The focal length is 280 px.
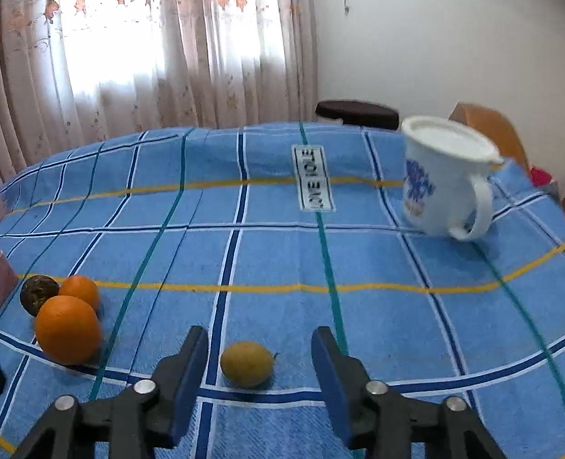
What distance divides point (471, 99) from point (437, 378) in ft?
7.63

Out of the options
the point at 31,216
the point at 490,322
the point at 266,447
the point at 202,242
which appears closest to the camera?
the point at 266,447

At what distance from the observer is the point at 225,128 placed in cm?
156.6

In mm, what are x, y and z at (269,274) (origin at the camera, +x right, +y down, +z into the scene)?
(-9, 33, 203)

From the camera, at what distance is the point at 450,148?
0.20 metres

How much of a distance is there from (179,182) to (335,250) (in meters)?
0.21

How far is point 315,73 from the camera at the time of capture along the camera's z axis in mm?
2097

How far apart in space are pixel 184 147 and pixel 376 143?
9.42 inches

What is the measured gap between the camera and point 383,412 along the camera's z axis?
60 mm

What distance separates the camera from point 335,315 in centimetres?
17.0

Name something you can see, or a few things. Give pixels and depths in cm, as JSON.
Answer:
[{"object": "white mug", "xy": [444, 184], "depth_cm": 21.1}, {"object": "oranges", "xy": [68, 329], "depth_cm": 12.0}, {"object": "small yellow-brown fruit", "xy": [246, 363], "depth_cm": 12.7}]

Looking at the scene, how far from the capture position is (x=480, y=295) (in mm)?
177

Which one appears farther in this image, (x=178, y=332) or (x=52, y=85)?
(x=52, y=85)

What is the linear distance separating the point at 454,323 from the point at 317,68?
2448 mm

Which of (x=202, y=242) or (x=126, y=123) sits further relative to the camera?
(x=126, y=123)

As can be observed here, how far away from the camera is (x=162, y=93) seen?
119.1 centimetres

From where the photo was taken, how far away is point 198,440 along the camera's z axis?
104 mm

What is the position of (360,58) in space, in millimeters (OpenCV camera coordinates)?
(674, -1431, 1952)
